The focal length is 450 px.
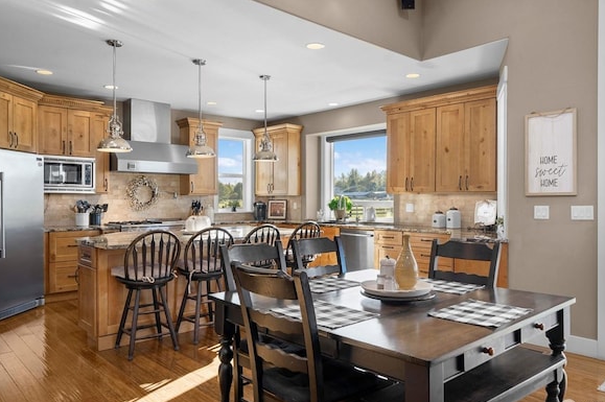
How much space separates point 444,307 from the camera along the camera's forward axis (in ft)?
6.45

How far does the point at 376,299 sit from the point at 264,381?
25.0 inches

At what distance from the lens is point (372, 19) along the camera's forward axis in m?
3.95

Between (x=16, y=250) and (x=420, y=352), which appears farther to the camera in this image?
(x=16, y=250)

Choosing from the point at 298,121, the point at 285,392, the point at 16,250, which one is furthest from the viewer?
the point at 298,121

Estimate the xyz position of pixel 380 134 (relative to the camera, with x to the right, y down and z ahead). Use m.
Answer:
(1.16, -0.99, 6.65)

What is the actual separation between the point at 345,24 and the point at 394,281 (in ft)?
7.88

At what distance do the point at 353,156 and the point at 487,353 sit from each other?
5636 mm

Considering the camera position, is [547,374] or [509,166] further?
[509,166]

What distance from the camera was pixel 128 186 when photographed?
6.60 meters

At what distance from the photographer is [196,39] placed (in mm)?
3869

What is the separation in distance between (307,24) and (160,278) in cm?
234

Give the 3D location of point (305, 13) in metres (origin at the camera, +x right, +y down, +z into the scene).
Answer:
(0.02, -1.42, 3.40)

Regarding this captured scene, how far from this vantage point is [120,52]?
4.29 meters

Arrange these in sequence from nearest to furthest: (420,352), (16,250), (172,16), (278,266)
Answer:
(420,352)
(278,266)
(172,16)
(16,250)

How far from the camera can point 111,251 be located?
3.78 meters

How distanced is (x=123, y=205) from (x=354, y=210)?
344 cm

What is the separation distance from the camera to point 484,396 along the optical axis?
1762 millimetres

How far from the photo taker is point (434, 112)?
17.4ft

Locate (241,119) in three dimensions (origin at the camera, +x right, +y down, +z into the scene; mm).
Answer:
(-1052, -1417, 7843)

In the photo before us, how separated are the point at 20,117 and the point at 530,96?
5210mm

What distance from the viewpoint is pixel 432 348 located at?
144 cm

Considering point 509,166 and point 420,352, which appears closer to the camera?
point 420,352
